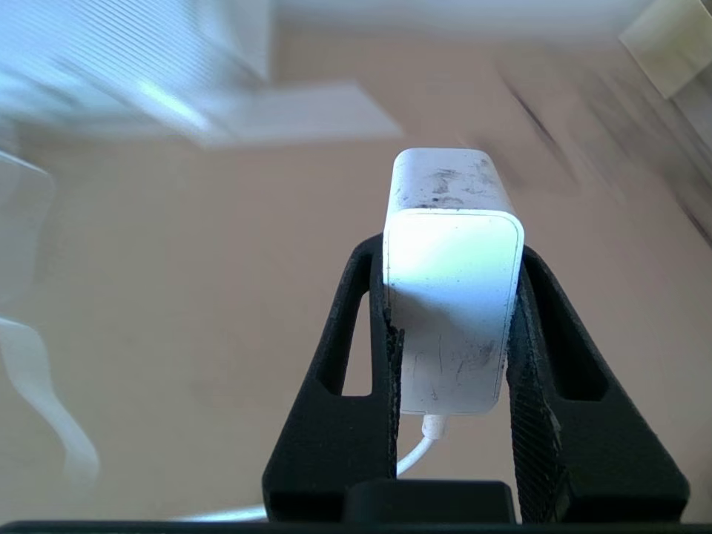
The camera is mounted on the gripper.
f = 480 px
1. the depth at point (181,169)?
~37.9 cm
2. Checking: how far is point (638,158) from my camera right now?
~53.2 cm
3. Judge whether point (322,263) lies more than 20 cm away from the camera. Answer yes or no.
yes
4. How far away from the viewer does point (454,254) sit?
~10.3 cm
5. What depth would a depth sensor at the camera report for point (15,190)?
~34.2 cm
